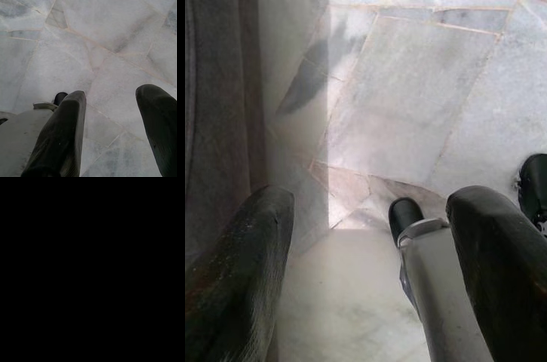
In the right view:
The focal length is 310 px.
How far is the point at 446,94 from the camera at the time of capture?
61.9 centimetres

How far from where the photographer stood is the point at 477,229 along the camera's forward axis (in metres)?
0.081

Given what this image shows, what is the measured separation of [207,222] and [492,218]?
300mm

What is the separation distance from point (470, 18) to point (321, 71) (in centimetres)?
31.0

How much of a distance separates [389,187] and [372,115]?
15.4 cm

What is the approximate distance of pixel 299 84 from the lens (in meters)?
0.643

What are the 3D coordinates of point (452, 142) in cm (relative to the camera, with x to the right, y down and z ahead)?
(17.3, -7.8, 62.5)

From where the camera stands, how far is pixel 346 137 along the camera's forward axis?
25.30 inches

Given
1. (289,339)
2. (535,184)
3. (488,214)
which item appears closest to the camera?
(488,214)

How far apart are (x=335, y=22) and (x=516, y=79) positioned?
0.378 m

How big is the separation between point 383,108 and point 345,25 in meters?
0.187

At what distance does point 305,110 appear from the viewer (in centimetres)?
64.6

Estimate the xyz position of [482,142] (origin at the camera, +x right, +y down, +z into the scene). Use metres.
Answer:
(0.233, -0.076, 0.621)

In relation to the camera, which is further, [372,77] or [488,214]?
[372,77]

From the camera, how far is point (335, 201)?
2.148 ft

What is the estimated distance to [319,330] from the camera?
2.232ft

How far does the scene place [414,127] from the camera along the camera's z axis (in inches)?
24.77

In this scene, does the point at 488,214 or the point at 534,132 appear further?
the point at 534,132

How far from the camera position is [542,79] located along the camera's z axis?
606 mm

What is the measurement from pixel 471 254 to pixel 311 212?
1.952 ft

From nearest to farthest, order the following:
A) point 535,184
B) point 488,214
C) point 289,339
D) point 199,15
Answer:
point 488,214
point 199,15
point 535,184
point 289,339

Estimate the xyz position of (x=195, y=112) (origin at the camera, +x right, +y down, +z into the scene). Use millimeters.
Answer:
(-166, -66, 289)

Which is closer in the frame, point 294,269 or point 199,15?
point 199,15
